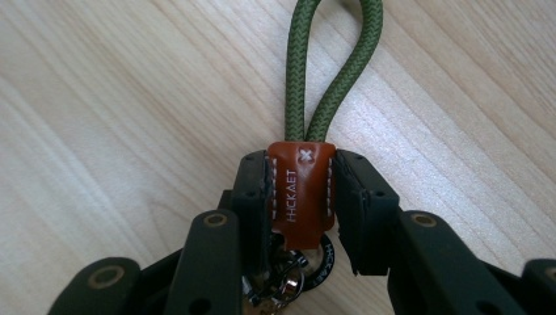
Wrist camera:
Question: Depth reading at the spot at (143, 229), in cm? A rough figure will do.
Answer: 12

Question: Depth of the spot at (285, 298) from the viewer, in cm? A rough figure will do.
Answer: 9

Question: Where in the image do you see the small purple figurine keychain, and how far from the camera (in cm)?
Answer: Not in the image.

